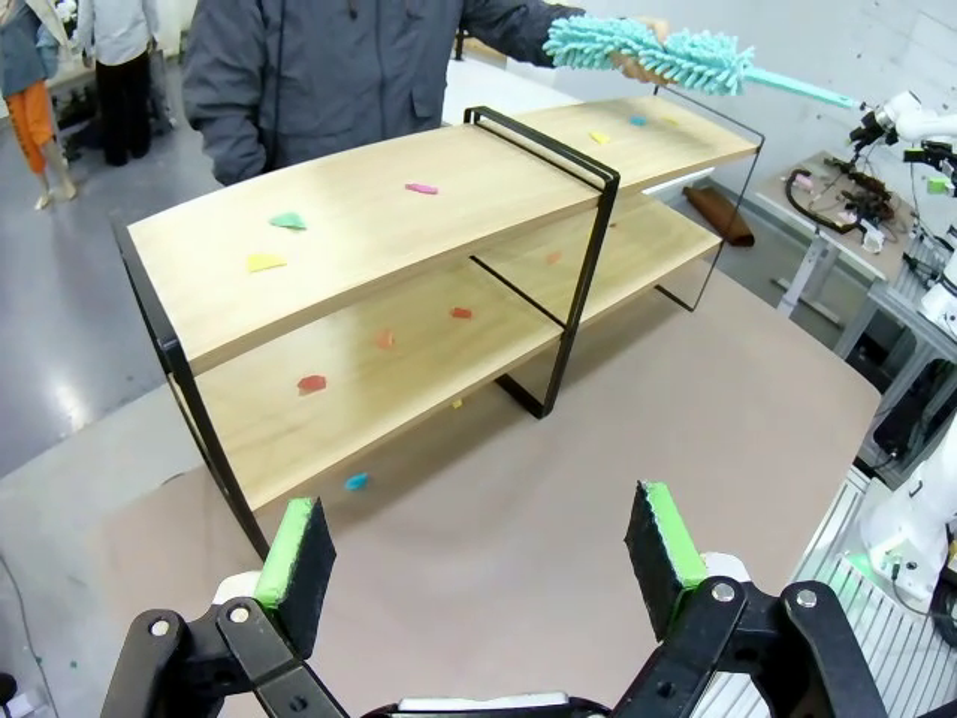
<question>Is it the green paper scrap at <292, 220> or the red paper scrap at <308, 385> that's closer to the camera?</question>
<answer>the green paper scrap</answer>
